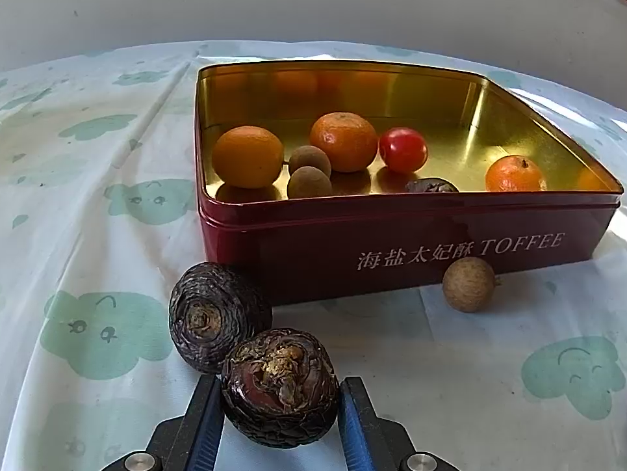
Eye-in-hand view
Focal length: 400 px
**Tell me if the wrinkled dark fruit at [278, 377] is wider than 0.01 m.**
Yes.

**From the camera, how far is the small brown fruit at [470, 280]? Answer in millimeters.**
154 mm.

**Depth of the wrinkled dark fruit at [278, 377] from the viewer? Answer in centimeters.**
10.8 cm.

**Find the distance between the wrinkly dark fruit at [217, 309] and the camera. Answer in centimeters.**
13.1 cm.

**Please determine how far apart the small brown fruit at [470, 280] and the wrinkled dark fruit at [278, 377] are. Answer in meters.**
0.096 m.

